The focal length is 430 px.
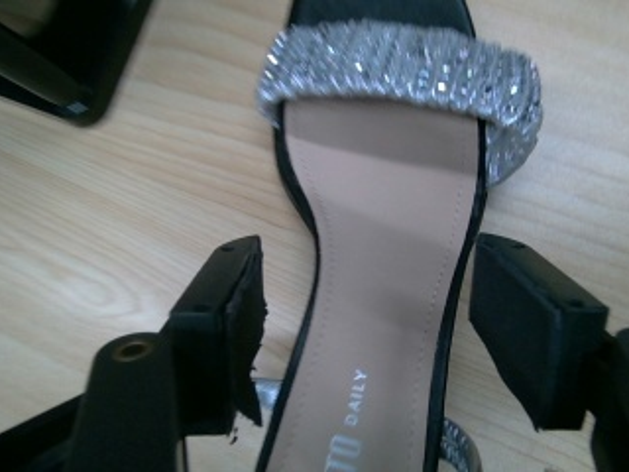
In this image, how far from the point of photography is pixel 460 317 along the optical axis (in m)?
0.17

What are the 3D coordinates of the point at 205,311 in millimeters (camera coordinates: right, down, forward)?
(-18, 12, 70)

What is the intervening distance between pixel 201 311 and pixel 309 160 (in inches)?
3.68

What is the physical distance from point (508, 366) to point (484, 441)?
95mm

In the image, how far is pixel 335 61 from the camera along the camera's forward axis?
149 mm

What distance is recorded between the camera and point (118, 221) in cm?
19.6

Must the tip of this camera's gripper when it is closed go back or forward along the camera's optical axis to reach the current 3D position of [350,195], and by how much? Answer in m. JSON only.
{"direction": "forward", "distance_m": 0.036}

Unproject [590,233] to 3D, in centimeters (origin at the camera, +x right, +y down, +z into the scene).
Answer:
(10.6, -0.1, 15.9)

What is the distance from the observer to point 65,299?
196 mm

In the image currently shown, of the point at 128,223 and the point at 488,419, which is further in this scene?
the point at 128,223

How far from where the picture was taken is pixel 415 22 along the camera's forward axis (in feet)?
0.53

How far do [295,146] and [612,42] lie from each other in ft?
0.44

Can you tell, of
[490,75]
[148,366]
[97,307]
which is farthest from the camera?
[97,307]

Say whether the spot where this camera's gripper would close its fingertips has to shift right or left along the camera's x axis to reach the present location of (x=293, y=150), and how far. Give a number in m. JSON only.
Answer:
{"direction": "left", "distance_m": 0.021}

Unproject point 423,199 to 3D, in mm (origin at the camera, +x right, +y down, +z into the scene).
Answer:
(37, -12, 143)

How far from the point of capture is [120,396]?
2.24 inches

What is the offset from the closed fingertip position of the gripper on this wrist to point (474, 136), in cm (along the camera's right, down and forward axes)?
(4.1, -4.0, 3.1)

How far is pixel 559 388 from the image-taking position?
0.07m

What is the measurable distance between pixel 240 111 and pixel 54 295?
119 mm

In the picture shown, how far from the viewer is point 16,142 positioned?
0.21m

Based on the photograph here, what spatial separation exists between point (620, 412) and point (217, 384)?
6.2cm

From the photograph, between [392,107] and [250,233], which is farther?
[250,233]

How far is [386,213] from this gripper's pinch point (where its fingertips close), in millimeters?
37

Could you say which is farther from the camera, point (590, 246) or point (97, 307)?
point (97, 307)

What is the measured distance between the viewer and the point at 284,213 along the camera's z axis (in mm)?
182

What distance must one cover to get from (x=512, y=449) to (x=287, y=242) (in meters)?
0.12

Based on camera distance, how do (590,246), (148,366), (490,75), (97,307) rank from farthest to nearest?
(97,307) > (590,246) > (490,75) > (148,366)
